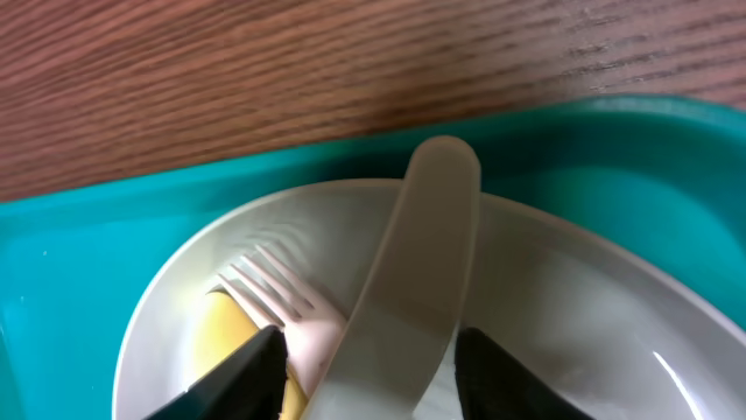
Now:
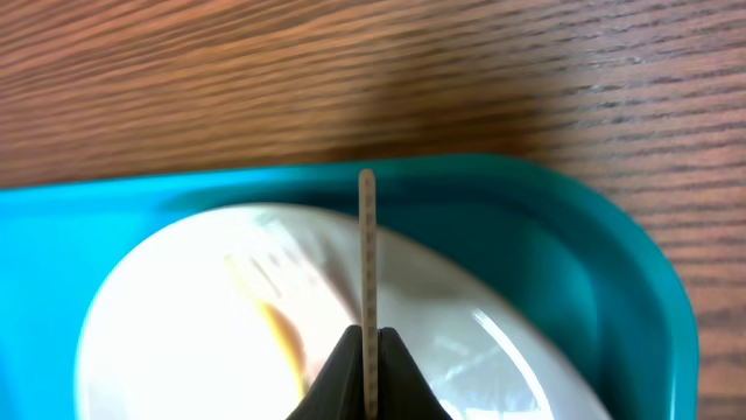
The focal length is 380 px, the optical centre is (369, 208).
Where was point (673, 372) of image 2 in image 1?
out of view
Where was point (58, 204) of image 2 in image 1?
[85, 211]
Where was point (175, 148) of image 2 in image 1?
[213, 140]
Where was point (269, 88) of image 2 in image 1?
[321, 61]
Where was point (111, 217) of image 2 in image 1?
[142, 222]
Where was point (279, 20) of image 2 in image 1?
out of view
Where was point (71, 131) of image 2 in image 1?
[98, 131]
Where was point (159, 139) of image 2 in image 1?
[194, 131]
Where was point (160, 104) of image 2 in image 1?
[195, 92]
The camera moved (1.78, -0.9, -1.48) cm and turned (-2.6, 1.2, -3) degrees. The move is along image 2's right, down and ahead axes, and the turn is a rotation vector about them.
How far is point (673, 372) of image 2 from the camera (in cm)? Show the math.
In image 1: out of view, so can't triangulate
Estimated depth ≈ 8.1 cm
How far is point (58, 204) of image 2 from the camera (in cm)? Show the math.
In image 1: (85, 211)
Lens distortion: small
With the camera's turn undone = (85, 211) rotated by (2.6, -1.2, 3) degrees = (73, 178)
Disparity in y = 178 − 204 = -26 px
Pixels from centre = 178 − 208 = -30 px
Depth = (focal length × move down − pixels from centre × move ahead) / disparity = (380 × (-0.9) − (-30) × (-1.48)) / (-26) = (-342 − 44.4) / (-26) = -386.4 / (-26) = 14.9 cm
